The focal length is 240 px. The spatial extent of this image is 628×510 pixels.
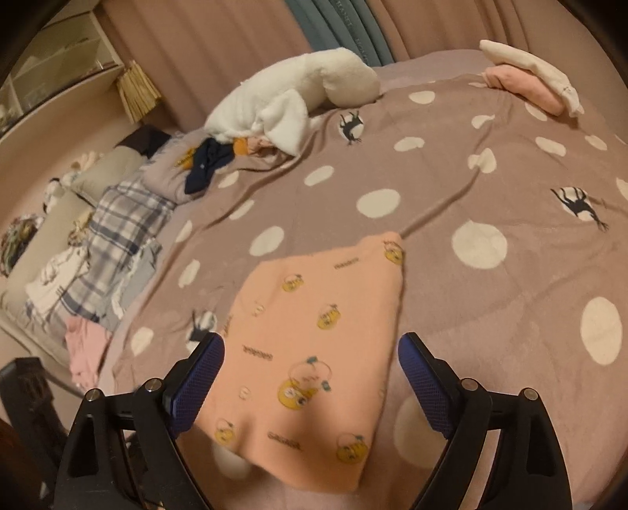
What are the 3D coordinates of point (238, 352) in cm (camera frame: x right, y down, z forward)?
(-7.2, 7.9, 21.3)

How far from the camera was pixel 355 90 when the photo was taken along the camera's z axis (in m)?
0.452

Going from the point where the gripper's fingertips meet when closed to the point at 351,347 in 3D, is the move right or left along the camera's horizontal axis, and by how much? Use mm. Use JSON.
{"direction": "right", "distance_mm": 29}

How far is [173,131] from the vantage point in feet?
4.108

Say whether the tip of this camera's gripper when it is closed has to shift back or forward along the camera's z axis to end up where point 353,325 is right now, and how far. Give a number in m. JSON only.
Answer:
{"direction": "forward", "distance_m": 0.063}

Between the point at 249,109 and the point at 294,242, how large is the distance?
466mm

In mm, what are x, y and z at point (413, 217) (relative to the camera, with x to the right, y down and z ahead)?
(124, -64, 278)

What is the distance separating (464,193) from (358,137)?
12.57 inches

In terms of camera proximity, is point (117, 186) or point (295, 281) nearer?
point (295, 281)

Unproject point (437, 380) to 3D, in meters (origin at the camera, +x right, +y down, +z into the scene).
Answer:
(0.042, 0.038, 0.069)

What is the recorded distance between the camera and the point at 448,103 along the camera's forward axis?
1.246 feet

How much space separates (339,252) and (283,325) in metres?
0.097

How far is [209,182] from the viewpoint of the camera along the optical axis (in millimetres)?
675

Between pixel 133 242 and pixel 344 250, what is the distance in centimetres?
74.0

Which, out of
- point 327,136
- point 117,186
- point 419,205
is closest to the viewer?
point 419,205

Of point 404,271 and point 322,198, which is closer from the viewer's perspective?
point 404,271

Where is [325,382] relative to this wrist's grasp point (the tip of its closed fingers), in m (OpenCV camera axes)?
(0.008, 0.050, 0.041)

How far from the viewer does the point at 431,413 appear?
0.224 feet

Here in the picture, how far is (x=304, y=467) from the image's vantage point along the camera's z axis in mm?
129

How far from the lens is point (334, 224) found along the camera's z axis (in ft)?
1.099

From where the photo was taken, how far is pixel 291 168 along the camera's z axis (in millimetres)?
537

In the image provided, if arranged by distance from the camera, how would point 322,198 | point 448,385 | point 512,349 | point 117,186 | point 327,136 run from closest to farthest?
point 448,385 → point 512,349 → point 322,198 → point 327,136 → point 117,186

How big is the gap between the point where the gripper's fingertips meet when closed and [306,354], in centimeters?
7.4

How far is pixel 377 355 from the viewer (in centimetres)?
17.3

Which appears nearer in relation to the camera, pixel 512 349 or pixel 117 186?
pixel 512 349

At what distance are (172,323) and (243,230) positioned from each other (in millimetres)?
218

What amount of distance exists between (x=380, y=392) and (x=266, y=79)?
0.689m
